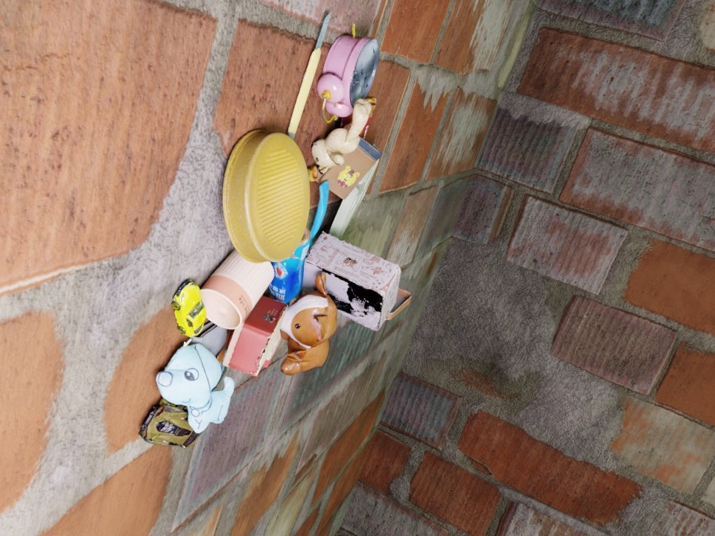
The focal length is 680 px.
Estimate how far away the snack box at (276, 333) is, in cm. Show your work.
Endpoints: (288, 305), (260, 368)
Physical size ≈ 13.8 cm
Size in the image = √((288 - 260)² + (368 - 305)²) = 69 px
Distance = focal length · physical size / size in the image = 680 · 13.8 / 69 = 136.0 cm
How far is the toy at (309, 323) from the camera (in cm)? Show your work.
Endpoints: (318, 273), (318, 367)
Physical size ≈ 17.7 cm
Size in the image = 367 - 273 = 94 px
Distance = focal length · physical size / size in the image = 680 · 17.7 / 94 = 128.0 cm
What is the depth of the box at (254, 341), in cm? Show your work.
Endpoints: (274, 299), (239, 371)
Physical size ≈ 13.4 cm
Size in the image = √((274 - 239)² + (371 - 299)²) = 80 px
Distance = focal length · physical size / size in the image = 680 · 13.4 / 80 = 113.9 cm
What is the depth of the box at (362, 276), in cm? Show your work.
Endpoints: (306, 257), (405, 307)
Physical size ≈ 22.0 cm
Size in the image = √((405 - 306)² + (307 - 257)²) = 111 px
Distance = focal length · physical size / size in the image = 680 · 22.0 / 111 = 134.8 cm
